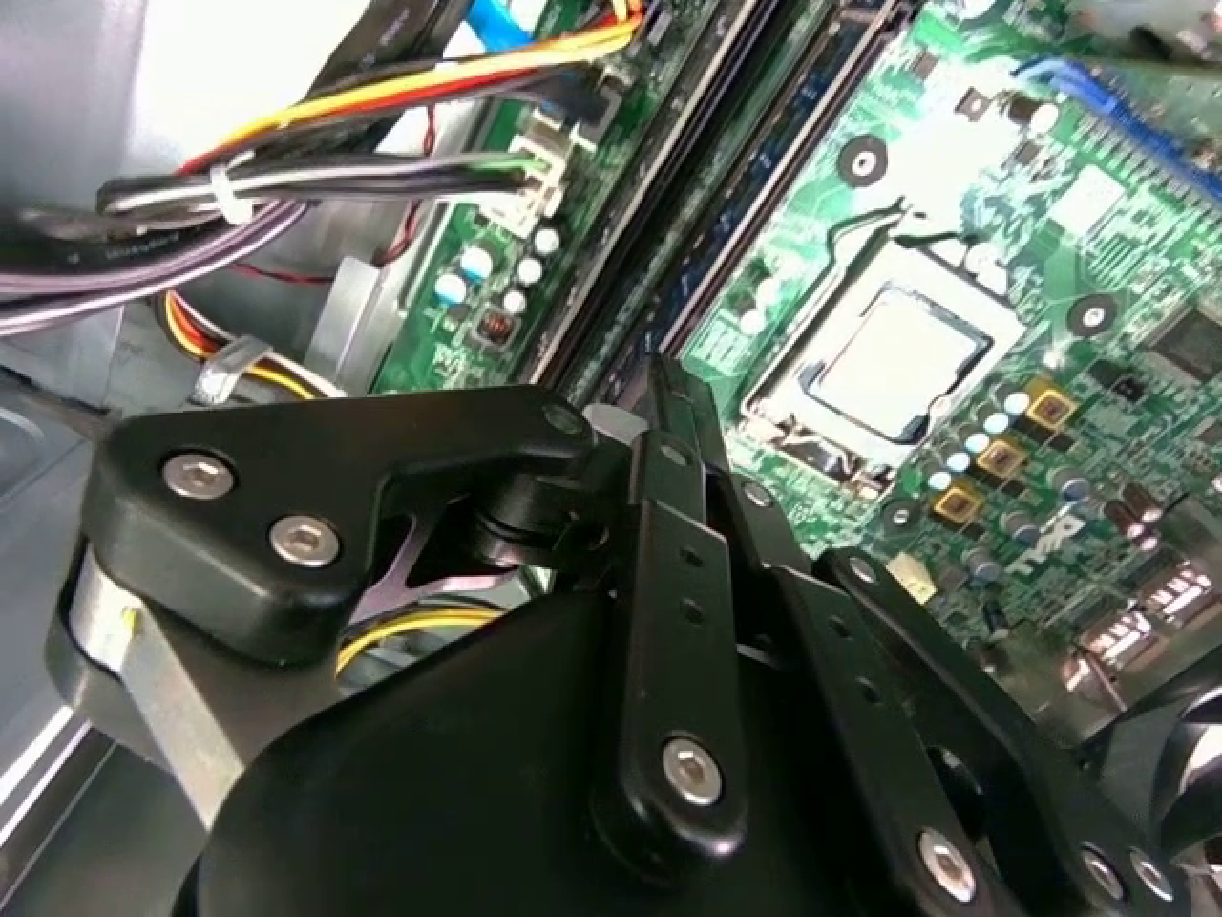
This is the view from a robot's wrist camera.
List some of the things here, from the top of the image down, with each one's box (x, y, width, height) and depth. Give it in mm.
1. green motherboard: [684, 2, 538, 636], 195 mm
2. blue cable: [1016, 57, 206, 147], 153 mm

